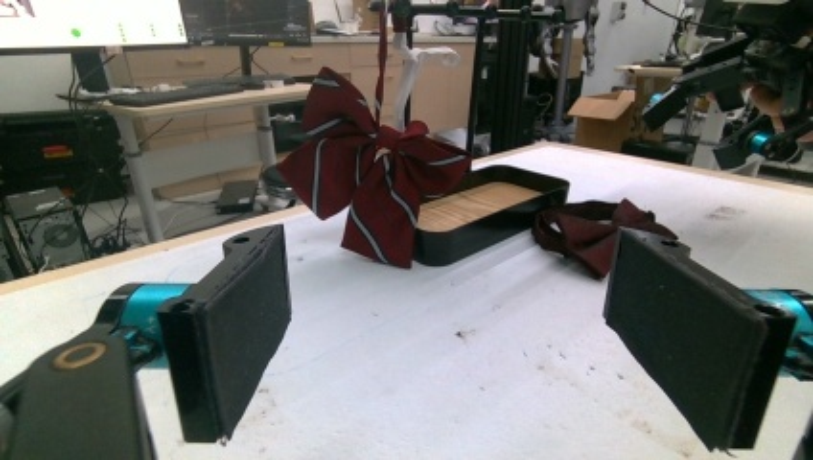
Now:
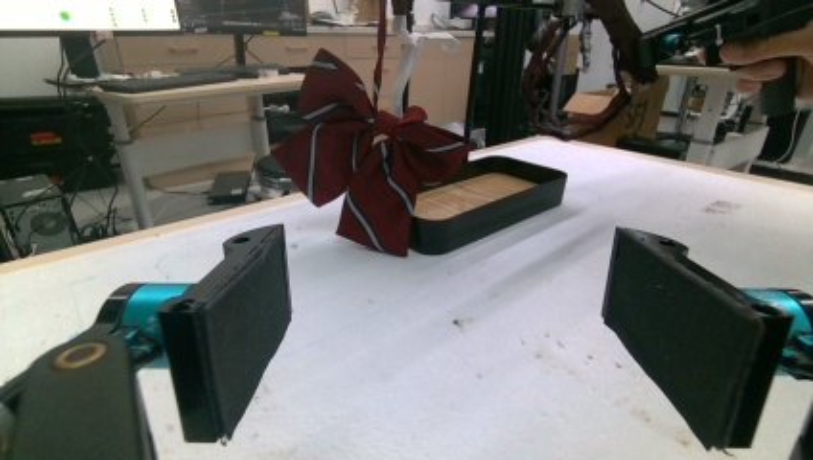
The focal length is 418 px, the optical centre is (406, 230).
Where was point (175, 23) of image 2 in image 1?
[182, 37]
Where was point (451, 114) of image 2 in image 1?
[455, 119]
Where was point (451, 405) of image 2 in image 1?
[454, 418]
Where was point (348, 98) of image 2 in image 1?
[350, 114]
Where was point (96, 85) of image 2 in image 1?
[106, 99]
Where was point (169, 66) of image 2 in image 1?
[177, 78]
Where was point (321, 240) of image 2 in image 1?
[325, 253]
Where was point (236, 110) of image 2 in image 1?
[243, 120]
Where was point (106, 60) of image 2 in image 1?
[116, 74]
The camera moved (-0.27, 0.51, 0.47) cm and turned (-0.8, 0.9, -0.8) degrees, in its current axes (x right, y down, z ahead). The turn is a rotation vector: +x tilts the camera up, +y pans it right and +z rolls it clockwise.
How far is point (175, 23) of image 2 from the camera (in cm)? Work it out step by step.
Same point in image 1: (182, 37)
Lens distortion: small
Without the rotation = (182, 37) rotated by (0.8, -0.9, 0.8) degrees = (175, 25)
Shift in y = 25 - 23 = 2 px, too small to triangulate
Estimated depth ≈ 147.5 cm
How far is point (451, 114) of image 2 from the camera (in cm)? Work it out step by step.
Same point in image 1: (455, 119)
Lens distortion: small
Without the rotation = (455, 119) rotated by (0.8, -0.9, 0.8) degrees = (450, 114)
Shift in x = 450 - 451 = -1 px, too small to triangulate
Estimated depth ≈ 316.8 cm
